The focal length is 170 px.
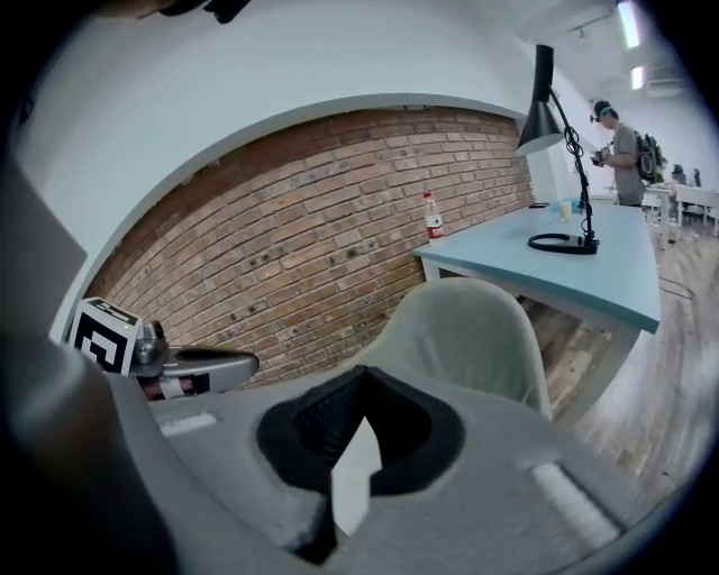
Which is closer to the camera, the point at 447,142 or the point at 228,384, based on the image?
the point at 228,384

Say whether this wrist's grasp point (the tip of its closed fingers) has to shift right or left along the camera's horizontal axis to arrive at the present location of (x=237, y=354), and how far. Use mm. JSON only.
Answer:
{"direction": "left", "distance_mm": 138}

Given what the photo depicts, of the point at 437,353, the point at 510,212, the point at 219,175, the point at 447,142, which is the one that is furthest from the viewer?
the point at 510,212

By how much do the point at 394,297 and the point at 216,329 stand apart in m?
0.889

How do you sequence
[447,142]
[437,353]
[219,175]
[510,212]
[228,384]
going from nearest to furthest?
[228,384]
[437,353]
[219,175]
[447,142]
[510,212]

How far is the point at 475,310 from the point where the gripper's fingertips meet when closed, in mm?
269

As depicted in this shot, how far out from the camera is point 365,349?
1.426ft

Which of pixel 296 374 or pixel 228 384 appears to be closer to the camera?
pixel 228 384

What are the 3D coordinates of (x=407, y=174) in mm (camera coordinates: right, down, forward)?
(205, -489, 682)

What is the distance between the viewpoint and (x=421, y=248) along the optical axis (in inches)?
28.89

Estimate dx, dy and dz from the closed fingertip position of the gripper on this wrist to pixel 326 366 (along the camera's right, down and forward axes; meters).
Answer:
(-0.181, 0.392, 0.728)

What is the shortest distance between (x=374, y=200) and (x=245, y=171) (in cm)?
55.3

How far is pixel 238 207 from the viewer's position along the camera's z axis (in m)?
0.565

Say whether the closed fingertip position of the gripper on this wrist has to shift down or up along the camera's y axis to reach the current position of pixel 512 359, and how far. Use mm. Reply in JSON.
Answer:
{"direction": "down", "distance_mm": 74}

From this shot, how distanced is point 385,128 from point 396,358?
2.988ft

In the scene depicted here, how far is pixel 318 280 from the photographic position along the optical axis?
2.341ft

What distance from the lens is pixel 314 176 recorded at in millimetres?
605

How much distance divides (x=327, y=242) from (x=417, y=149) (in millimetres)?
608

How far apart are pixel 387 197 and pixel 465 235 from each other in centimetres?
40.2

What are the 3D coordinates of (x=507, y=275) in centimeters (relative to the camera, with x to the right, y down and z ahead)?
(34.9, -1.6, 33.6)

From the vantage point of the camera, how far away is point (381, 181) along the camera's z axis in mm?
667

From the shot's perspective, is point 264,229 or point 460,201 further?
point 460,201

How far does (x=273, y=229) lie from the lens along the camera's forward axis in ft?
2.041

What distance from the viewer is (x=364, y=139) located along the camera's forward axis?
23.76 inches

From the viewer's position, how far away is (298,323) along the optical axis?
0.742 meters

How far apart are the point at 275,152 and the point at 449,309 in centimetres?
81.1

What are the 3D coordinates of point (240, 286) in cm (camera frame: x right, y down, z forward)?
(-52.1, 1.9, 64.3)
